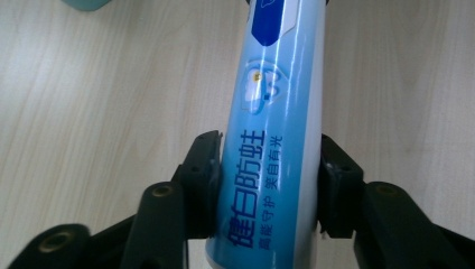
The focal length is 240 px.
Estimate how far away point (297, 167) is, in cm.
7.2
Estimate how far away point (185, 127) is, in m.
0.18
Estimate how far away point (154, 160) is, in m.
0.18
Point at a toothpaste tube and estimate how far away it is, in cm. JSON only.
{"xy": [261, 239], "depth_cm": 7.0}
